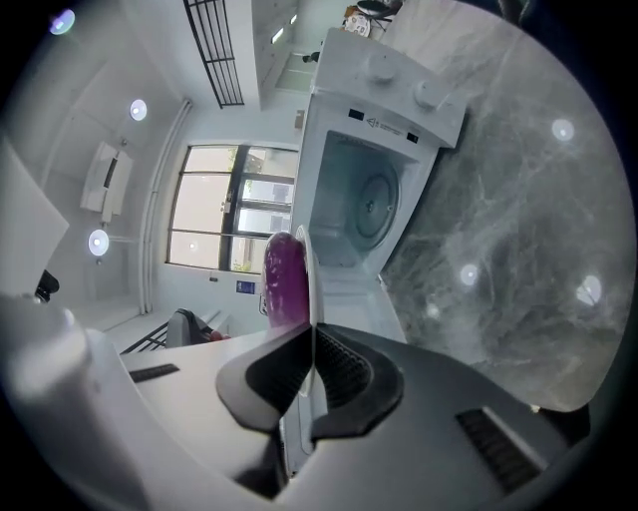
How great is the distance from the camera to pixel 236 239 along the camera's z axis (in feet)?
11.747

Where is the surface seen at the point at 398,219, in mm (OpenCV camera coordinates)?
(170, -71, 293)

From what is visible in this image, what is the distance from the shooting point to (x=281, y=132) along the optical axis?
3.281 metres

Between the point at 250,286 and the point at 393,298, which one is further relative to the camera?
the point at 250,286

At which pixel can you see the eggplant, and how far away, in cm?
(283, 279), 11.8 cm

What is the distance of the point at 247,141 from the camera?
10.466ft

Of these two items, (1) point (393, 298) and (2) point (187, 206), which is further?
(2) point (187, 206)

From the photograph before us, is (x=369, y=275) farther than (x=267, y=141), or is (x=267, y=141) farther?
(x=267, y=141)

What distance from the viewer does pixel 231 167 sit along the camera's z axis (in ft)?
11.181

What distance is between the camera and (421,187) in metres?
0.247

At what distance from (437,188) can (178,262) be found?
5.041 m

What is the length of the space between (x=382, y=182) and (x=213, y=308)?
441.0 centimetres

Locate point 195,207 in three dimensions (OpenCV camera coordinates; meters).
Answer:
(-3.251, -1.215, 3.285)

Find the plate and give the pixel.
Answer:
(313, 283)

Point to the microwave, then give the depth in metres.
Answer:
(366, 208), 0.424 metres

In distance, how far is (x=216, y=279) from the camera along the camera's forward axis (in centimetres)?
331.4

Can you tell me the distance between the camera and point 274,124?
3.220m

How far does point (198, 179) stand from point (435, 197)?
4.978 metres

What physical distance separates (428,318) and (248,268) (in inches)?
157.44

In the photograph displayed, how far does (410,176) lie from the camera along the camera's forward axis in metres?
0.252
